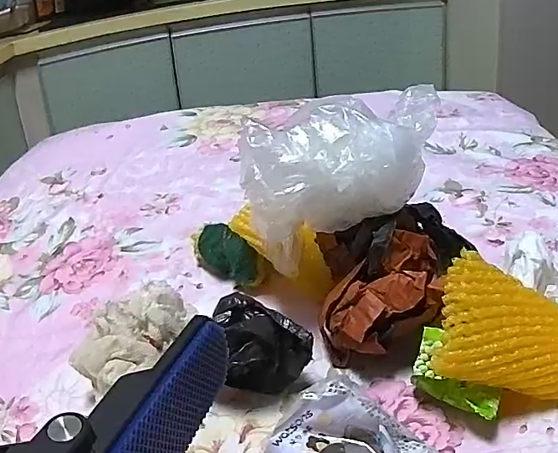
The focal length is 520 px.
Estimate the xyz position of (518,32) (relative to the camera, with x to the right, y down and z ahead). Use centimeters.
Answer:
(54.4, -45.8, 105.0)

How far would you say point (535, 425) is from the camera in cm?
21.4

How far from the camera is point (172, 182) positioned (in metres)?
0.509

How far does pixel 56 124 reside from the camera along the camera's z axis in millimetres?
1261

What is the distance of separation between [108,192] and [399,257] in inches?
13.48

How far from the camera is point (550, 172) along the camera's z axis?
16.69 inches

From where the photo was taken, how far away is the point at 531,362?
0.214 m

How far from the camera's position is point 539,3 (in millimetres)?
1018

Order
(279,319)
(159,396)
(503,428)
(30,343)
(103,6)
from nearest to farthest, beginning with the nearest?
(159,396) → (503,428) → (279,319) → (30,343) → (103,6)

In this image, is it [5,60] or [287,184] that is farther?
[5,60]

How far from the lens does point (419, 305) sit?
25.2 cm

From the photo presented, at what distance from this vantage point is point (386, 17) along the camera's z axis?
1258 mm

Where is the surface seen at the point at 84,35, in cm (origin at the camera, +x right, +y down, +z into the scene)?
(-51.2, -44.9, 116.7)

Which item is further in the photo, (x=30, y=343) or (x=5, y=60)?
(x=5, y=60)

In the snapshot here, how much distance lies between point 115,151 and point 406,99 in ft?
1.308

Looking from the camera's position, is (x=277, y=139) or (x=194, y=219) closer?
(x=277, y=139)

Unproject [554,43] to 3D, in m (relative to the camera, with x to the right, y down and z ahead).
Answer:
(0.656, -0.450, 1.072)

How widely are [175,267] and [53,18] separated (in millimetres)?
1376

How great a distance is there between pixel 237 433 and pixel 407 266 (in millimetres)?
125

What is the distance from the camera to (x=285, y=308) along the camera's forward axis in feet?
1.082

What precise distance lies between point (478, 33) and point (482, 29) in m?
0.017

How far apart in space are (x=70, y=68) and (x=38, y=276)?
97.1 centimetres

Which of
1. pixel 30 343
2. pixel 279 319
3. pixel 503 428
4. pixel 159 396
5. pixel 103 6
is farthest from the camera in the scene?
pixel 103 6
